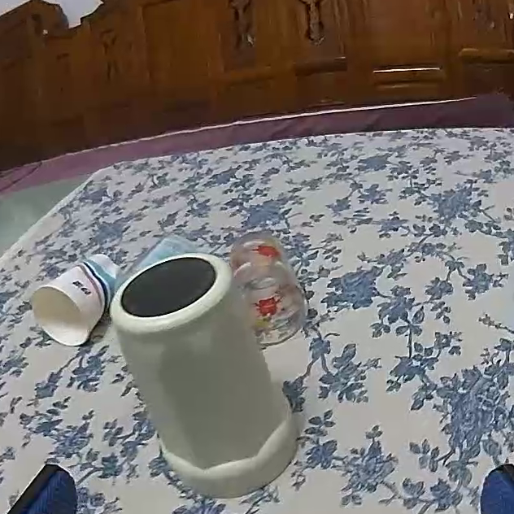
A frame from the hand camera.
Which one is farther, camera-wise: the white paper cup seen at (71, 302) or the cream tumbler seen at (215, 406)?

the white paper cup

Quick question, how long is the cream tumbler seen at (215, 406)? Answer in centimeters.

14.8 cm

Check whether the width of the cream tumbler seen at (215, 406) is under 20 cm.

yes

